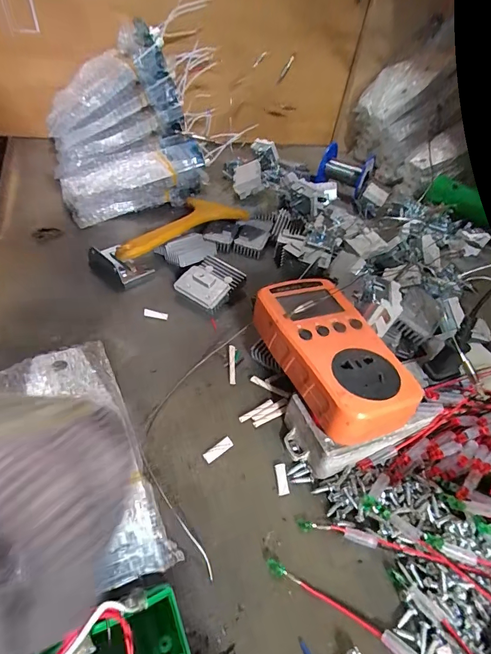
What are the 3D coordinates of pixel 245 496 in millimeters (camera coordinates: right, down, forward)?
(0, 106, 242)

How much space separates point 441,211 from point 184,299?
390 mm

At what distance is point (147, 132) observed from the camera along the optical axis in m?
0.493

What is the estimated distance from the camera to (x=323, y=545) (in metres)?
0.229

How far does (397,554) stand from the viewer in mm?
230

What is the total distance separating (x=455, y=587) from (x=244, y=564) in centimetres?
11.6

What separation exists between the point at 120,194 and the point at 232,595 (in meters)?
0.395

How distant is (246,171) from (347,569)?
0.386 m

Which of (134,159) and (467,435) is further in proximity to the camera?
(134,159)

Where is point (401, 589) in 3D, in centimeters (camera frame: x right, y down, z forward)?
(8.7, 14.7, 21.8)

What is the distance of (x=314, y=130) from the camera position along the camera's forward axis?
814mm

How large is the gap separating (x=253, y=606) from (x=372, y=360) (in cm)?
15.5

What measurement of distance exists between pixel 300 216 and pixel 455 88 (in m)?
0.355

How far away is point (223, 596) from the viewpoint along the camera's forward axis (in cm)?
20.4

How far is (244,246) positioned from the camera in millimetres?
436

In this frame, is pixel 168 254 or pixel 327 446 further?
pixel 168 254

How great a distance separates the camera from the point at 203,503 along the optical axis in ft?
0.767

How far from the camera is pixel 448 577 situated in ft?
0.713

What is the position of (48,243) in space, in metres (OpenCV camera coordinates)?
(-0.206, -0.087, 0.406)

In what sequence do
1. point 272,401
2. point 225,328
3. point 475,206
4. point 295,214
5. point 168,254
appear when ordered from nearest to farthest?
point 272,401, point 225,328, point 168,254, point 295,214, point 475,206

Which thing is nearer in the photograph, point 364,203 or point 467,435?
point 467,435

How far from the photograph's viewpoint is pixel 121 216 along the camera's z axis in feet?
1.492

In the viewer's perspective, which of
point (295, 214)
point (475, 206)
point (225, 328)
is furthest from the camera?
point (475, 206)
